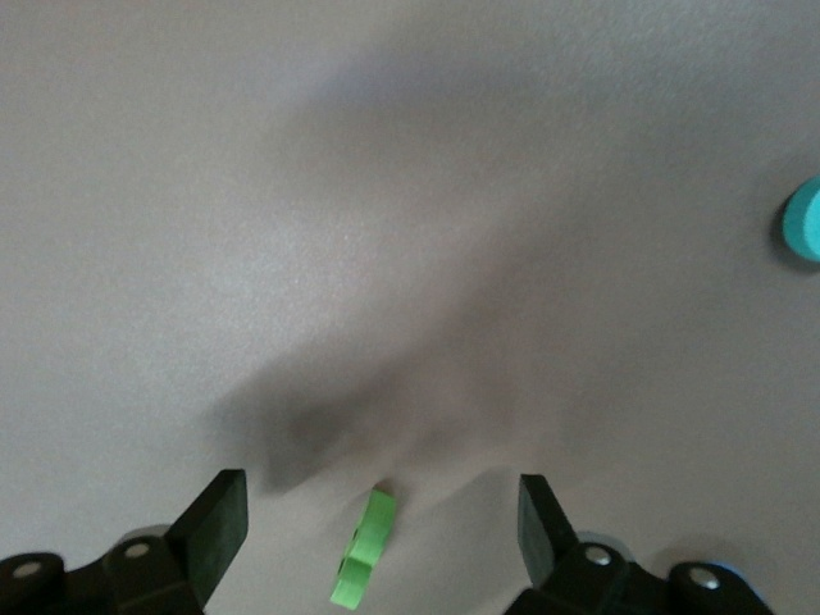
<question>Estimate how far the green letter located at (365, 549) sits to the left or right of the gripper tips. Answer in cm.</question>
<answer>Left 0.4 cm.</answer>
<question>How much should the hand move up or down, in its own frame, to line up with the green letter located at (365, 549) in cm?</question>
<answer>Down 0.6 cm.</answer>
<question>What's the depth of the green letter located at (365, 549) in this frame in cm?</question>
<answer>About 14.6 cm.</answer>
